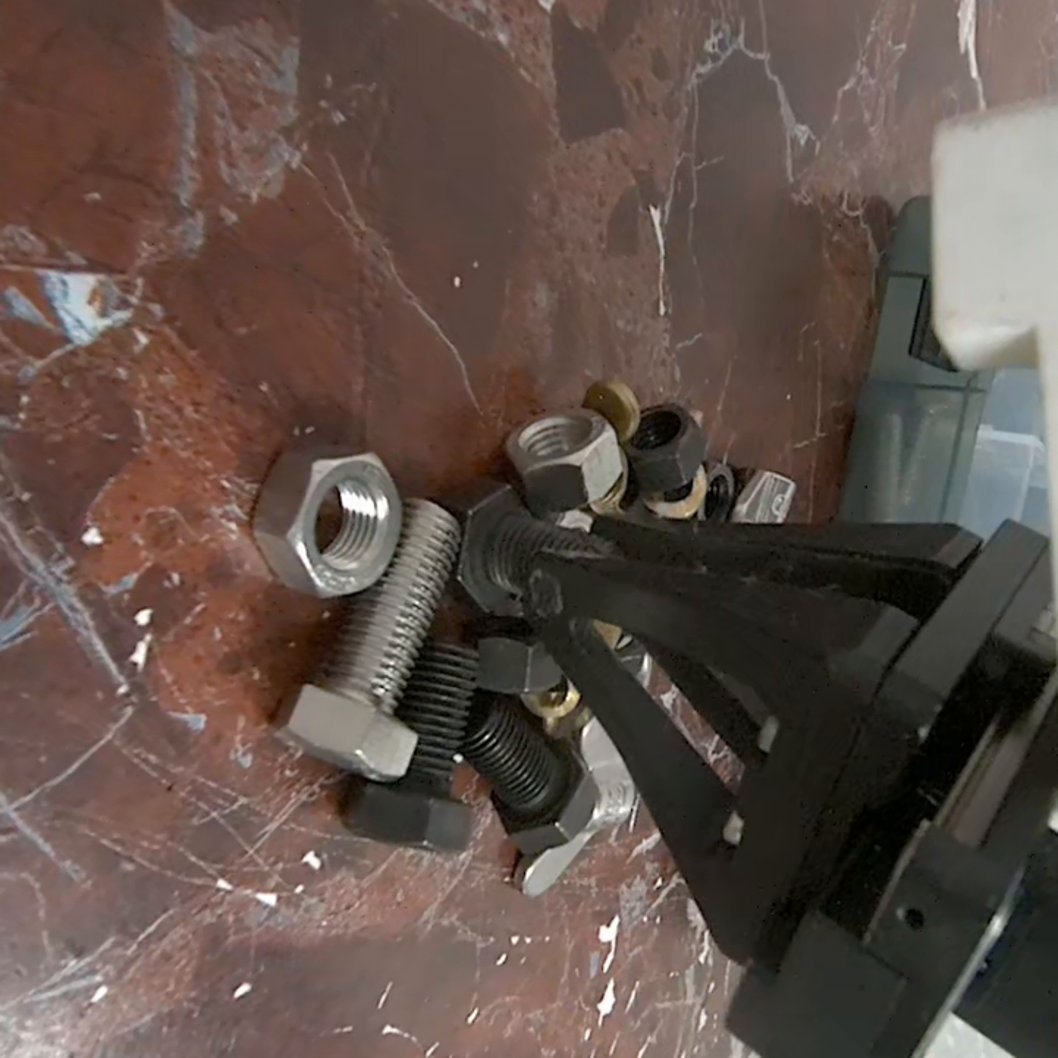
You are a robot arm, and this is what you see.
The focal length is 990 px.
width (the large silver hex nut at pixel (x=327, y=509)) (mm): 26
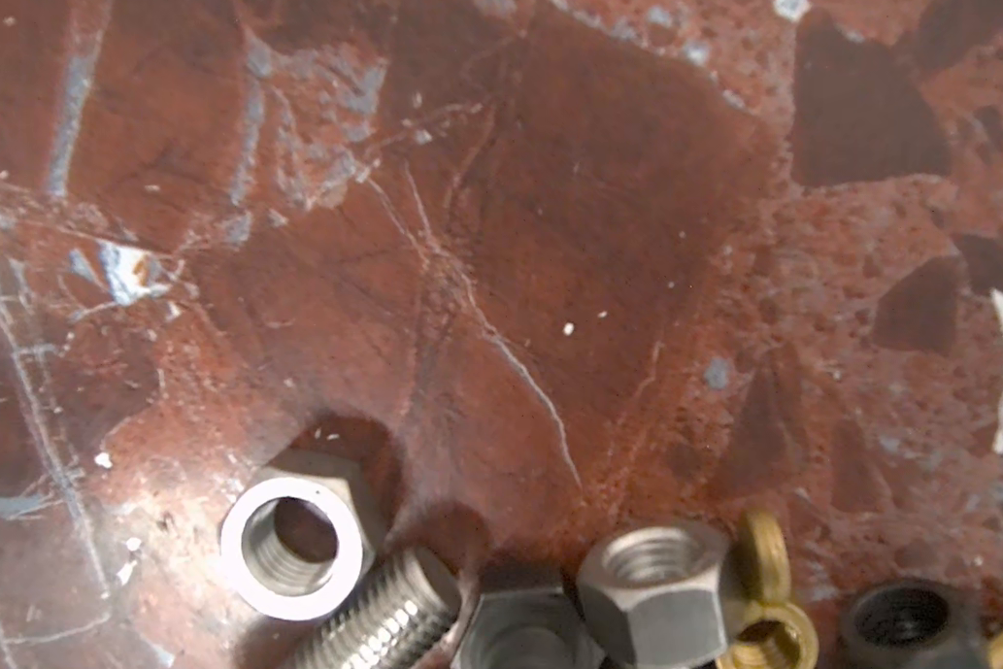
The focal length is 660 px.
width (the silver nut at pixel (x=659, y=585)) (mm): 24
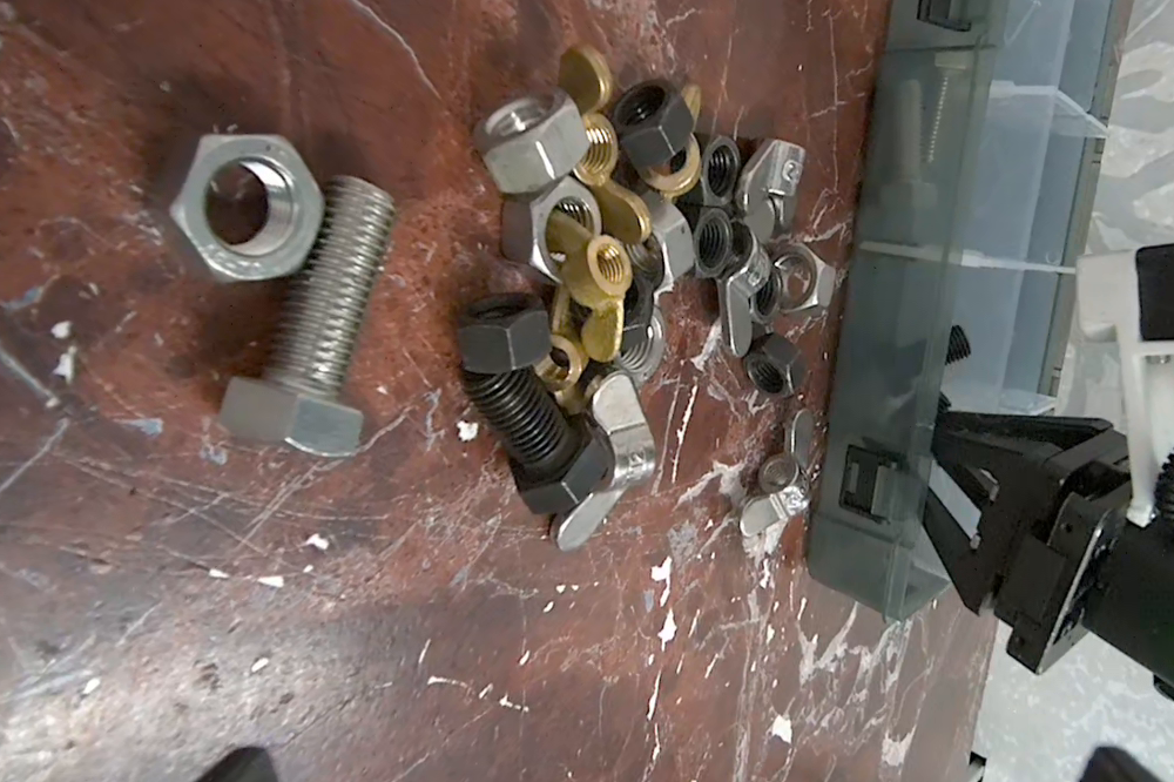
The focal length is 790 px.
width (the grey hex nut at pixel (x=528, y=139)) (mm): 24
